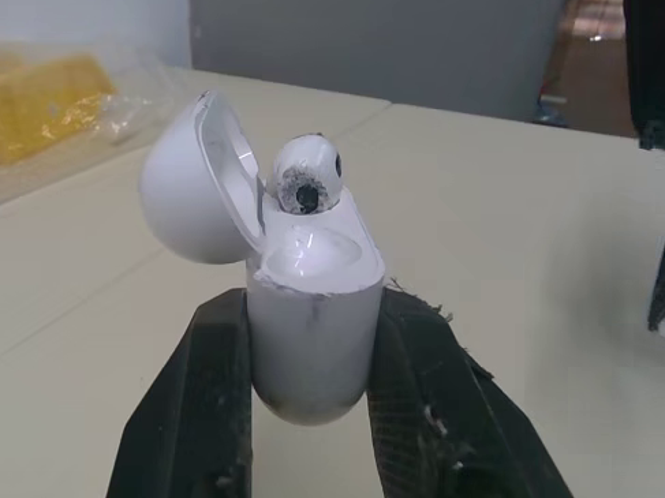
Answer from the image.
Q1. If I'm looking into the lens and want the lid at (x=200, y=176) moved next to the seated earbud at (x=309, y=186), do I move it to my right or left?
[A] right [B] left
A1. [B]

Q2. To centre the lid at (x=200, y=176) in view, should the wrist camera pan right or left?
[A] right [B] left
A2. [B]

